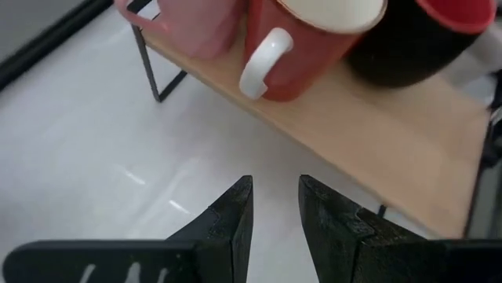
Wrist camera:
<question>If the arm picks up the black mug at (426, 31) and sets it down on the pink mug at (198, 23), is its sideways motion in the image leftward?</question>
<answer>yes</answer>
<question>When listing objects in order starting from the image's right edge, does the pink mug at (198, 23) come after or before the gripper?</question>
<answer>after</answer>
